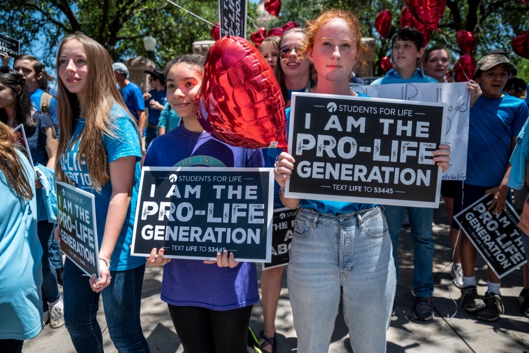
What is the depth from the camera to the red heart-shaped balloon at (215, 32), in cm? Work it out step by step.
Edge pixels: (215, 22), (215, 41)
True size across the view ~ 25.5 cm
Size in pixels = 41 - 22 = 19 px
Focal length ~ 400 px
Depth = focal length * true size / size in pixels = 400 * 25.5 / 19 = 536.8 cm
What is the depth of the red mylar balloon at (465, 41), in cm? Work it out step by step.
Edge pixels: (464, 29), (464, 54)
True size across the view ~ 31.4 cm
Size in pixels = 54 - 29 = 25 px
Depth = focal length * true size / size in pixels = 400 * 31.4 / 25 = 502.4 cm
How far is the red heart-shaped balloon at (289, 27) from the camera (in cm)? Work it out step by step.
Edge pixels: (282, 30), (298, 24)
True size across the view ~ 18.2 cm
Size in pixels = sqrt((298 - 282)**2 + (30 - 24)**2) = 17 px
Depth = focal length * true size / size in pixels = 400 * 18.2 / 17 = 428.2 cm
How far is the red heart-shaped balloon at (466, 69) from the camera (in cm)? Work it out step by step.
Edge pixels: (464, 53), (464, 81)
True size across the view ~ 29.7 cm
Size in pixels = 81 - 53 = 28 px
Depth = focal length * true size / size in pixels = 400 * 29.7 / 28 = 424.3 cm
